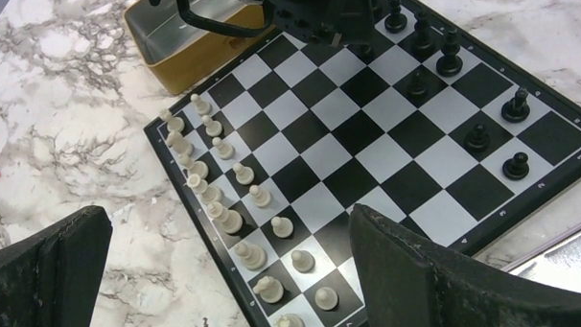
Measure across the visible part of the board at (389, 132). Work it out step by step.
True span ≈ 28.2 cm
Edges: (214, 258), (498, 54)
Apparent span = √((498 − 214)² + (258 − 54)²) = 350 px
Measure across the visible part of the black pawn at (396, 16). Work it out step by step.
True span ≈ 2.8 cm
Edges: (393, 33), (400, 0)
Apparent span = √((400 − 393)² + (33 − 0)²) = 34 px
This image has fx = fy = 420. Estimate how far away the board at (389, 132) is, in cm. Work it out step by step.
Distance = focal length × true span / apparent span = 420 × 28.2 / 350 = 33.8 cm
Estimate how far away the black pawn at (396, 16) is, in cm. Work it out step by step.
Distance = focal length × true span / apparent span = 420 × 2.8 / 34 = 34.6 cm
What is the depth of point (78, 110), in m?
0.518
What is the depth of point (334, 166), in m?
0.339
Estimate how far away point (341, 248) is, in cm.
30.9
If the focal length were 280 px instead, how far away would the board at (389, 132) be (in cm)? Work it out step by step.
Distance = focal length × true span / apparent span = 280 × 28.2 / 350 = 22.6 cm
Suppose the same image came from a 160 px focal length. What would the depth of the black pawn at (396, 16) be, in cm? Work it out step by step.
Distance = focal length × true span / apparent span = 160 × 2.8 / 34 = 13.2 cm
